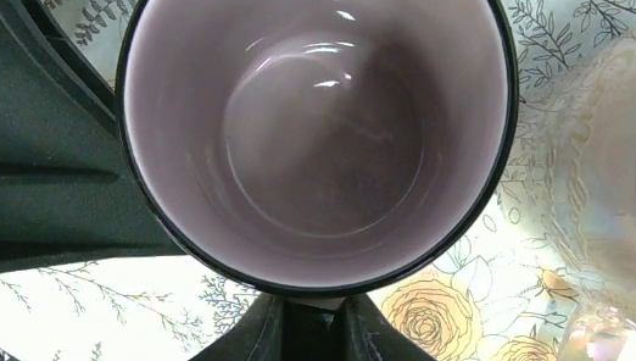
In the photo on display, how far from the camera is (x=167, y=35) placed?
125 mm

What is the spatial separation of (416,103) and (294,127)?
1.44 inches

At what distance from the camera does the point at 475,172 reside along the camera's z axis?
120 mm

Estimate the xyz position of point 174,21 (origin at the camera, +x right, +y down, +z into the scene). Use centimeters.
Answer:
(-3.3, -3.7, 12.6)

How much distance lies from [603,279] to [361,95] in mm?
83

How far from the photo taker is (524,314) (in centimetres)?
19.8

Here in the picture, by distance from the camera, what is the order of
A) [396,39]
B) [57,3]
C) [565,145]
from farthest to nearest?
[57,3], [396,39], [565,145]

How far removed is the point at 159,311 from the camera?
21.6 cm

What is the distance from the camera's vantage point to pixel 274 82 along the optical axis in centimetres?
15.9

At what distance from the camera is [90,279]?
22.0 centimetres

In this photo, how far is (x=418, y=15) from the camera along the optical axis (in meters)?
0.136

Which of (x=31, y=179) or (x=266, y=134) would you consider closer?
(x=31, y=179)

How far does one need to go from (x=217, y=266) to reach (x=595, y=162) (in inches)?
3.19

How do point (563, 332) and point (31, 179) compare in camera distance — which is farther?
point (563, 332)

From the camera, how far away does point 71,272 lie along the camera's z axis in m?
0.221

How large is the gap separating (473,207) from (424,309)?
99mm

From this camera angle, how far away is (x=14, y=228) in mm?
137

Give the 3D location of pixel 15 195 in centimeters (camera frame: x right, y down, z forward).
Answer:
(-7.8, 0.4, 13.5)

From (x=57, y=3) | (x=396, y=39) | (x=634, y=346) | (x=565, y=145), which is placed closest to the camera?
(x=565, y=145)

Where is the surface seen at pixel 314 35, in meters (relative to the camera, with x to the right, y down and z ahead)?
(-0.001, -0.041, 0.154)

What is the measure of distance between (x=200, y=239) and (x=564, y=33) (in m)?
0.153

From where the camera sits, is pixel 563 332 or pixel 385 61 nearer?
pixel 385 61

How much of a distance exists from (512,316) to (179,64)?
5.93 inches
